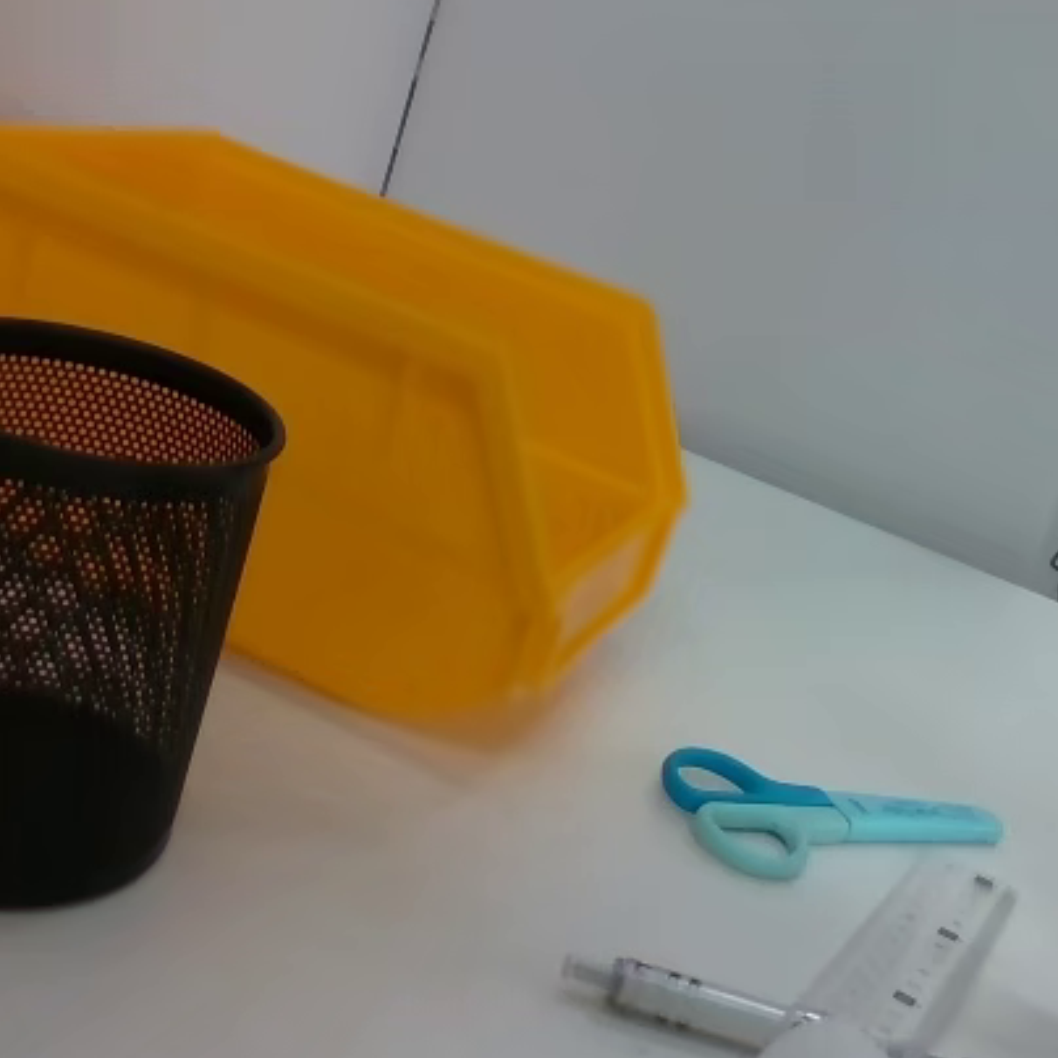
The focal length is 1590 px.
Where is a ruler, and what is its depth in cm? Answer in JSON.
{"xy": [902, 980], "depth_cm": 39.7}
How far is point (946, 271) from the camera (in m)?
0.801
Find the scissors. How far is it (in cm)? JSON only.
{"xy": [807, 818], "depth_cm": 46.4}
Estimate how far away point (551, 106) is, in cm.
84.5
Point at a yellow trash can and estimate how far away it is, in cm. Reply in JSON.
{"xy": [477, 498], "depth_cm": 41.7}
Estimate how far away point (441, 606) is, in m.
0.431
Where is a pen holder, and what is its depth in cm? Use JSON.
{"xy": [69, 472], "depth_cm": 30.0}
